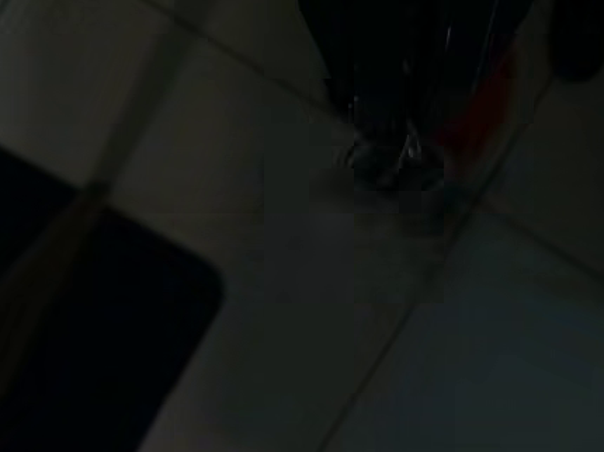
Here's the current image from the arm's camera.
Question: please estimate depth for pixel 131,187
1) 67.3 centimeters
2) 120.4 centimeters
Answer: 1

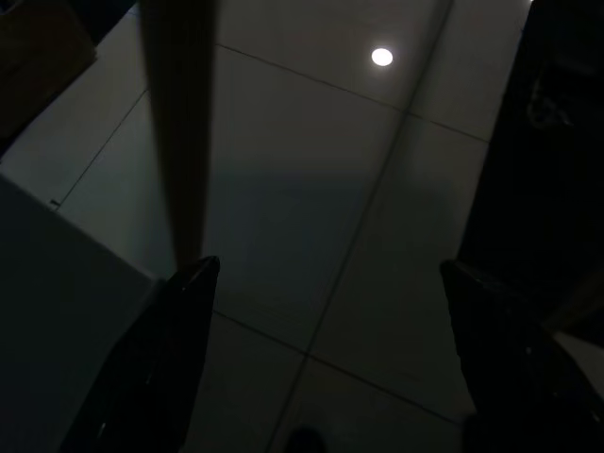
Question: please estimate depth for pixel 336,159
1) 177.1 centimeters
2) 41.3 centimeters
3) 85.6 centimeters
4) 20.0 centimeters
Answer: 3

